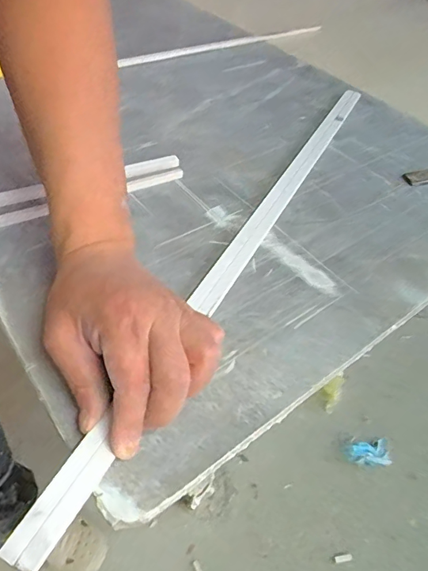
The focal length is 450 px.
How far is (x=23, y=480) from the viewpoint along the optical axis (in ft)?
2.882

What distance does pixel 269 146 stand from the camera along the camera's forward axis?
0.552 metres

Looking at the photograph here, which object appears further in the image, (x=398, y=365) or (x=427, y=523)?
(x=398, y=365)

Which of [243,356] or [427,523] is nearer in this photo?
[243,356]

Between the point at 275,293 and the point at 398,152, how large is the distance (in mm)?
295

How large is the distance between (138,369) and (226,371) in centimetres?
8.4

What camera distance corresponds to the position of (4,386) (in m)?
1.070

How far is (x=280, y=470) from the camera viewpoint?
3.513 feet

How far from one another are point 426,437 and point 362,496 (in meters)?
0.254

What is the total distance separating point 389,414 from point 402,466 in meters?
0.134

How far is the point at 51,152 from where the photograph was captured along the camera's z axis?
304 mm

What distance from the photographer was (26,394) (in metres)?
1.074

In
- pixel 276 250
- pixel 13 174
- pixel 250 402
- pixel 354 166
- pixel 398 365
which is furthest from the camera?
pixel 398 365

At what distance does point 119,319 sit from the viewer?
0.264m

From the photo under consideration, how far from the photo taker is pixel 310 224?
0.448 meters

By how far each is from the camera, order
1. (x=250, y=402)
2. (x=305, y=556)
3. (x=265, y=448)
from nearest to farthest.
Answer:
(x=250, y=402) → (x=305, y=556) → (x=265, y=448)

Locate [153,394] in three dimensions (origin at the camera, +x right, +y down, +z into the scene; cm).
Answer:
(-3.5, 6.3, 26.4)

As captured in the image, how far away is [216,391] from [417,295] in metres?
0.200

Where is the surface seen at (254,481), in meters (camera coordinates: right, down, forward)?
(0.092, 0.448, 1.049)

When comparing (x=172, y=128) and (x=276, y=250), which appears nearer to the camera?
(x=276, y=250)

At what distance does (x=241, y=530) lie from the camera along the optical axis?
980mm

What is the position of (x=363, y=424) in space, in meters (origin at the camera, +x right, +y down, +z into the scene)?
(0.381, 0.351, 1.157)

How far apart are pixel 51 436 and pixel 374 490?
74.9 centimetres
